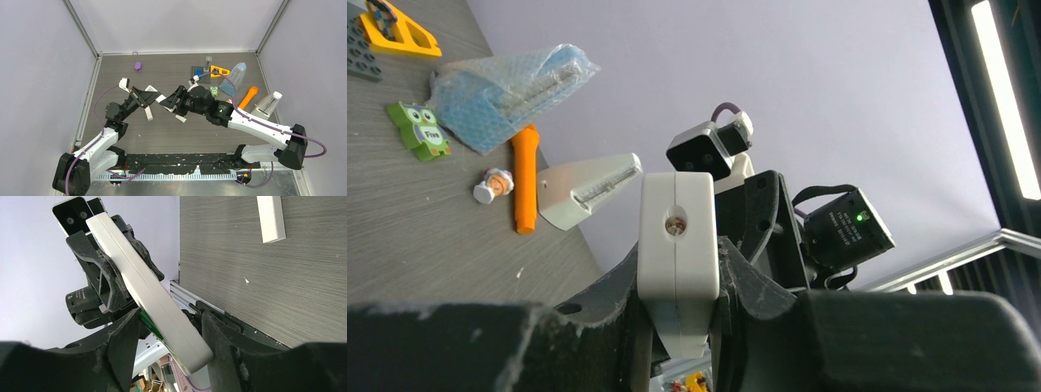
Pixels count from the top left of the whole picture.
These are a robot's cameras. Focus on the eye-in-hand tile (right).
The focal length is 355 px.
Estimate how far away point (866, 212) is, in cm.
27.0
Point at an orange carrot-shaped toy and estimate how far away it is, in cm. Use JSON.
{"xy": [522, 187], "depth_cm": 58.1}
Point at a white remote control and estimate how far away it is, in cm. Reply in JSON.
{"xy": [676, 236], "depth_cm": 9.2}
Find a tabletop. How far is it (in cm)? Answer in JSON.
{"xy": [421, 229], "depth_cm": 38.5}
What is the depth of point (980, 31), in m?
1.96
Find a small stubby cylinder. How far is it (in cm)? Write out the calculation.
Position in the image: (492, 185)
Edge pixels: (473, 194), (510, 174)
Size in the image = √((510 − 473)² + (194 − 174)²) = 42 px
Physical size ≈ 5.8 cm
Depth = focal length × physical size / size in the image = 355 × 5.8 / 42 = 49.0 cm
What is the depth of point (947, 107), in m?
0.82
